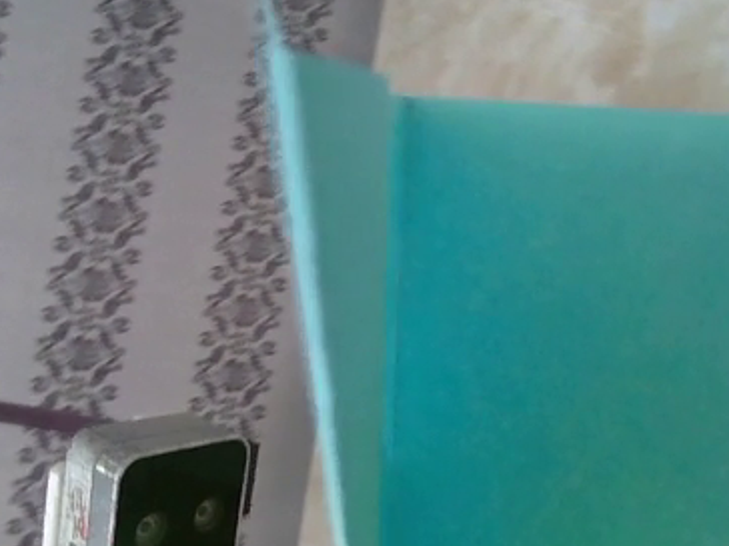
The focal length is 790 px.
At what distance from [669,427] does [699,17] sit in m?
0.264

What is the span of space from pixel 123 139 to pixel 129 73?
5.3 centimetres

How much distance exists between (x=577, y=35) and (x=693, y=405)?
0.330 m

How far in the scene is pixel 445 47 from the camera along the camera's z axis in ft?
1.852

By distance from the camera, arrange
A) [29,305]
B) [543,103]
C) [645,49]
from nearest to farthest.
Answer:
[645,49] < [543,103] < [29,305]

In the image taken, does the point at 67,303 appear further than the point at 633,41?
Yes

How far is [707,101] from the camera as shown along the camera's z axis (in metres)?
0.316

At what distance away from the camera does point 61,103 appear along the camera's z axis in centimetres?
62.9

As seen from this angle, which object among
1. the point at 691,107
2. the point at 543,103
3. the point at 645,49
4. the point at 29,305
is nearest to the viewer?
the point at 691,107

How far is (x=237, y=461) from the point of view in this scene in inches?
7.72

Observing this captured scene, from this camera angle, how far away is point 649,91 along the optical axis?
0.350 metres

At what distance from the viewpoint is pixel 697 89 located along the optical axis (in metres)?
0.323

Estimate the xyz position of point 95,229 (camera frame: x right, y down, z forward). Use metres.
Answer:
(-0.216, -0.035, 0.639)

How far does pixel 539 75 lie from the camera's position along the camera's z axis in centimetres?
43.8

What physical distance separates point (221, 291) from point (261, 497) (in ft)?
0.601

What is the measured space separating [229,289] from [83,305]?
11.9cm

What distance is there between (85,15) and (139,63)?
52 mm

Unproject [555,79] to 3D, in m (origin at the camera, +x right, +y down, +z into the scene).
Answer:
(0.100, -0.101, 0.422)

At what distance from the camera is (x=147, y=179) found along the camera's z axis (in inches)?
25.76

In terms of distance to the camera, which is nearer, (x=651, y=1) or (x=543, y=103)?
(x=651, y=1)

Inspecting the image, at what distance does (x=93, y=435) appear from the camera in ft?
0.596

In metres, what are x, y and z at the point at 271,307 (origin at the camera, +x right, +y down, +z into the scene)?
(-0.081, 0.031, 0.689)

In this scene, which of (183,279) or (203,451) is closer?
(203,451)
